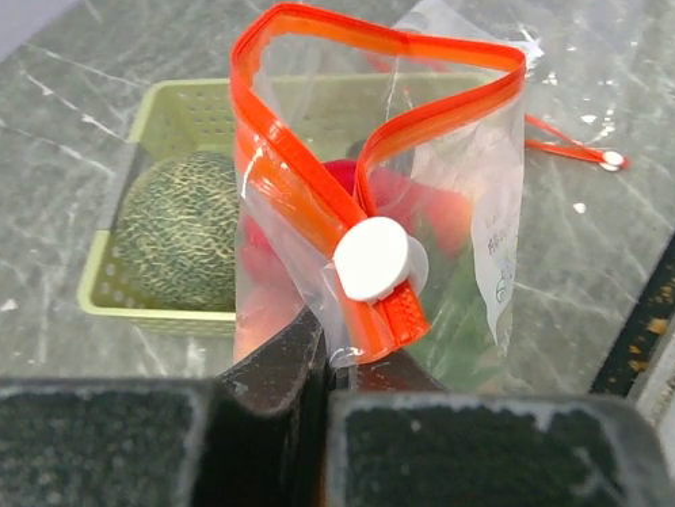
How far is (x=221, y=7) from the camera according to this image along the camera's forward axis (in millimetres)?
612

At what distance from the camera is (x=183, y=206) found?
34.9 cm

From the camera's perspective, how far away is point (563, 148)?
45.5cm

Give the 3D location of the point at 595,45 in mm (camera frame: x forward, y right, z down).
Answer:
(501, 256, -206)

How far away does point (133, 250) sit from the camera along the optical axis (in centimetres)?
36.2

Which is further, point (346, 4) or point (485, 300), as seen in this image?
point (346, 4)

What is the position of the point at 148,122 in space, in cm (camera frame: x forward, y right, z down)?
(44.5, -15.7, -10.9)

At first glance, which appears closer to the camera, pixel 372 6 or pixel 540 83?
pixel 540 83

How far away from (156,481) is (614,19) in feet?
2.021

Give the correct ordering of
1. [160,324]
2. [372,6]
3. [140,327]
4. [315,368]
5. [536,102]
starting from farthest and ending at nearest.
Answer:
1. [372,6]
2. [536,102]
3. [140,327]
4. [160,324]
5. [315,368]

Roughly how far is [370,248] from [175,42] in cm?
58.7

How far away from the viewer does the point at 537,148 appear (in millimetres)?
463

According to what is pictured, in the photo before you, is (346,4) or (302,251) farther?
(346,4)

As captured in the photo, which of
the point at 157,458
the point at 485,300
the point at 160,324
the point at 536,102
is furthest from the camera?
the point at 536,102

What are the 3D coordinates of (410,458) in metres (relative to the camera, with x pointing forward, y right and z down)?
(0.031, 0.004, 0.012)

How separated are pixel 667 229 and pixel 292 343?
42.2 centimetres

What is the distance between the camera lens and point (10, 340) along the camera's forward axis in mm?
467

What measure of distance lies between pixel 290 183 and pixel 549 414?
80 mm

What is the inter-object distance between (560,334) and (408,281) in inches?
13.56

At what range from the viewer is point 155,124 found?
45.5cm

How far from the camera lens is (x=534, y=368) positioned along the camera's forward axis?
389 millimetres

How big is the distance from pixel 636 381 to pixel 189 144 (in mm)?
428

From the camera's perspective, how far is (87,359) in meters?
0.449
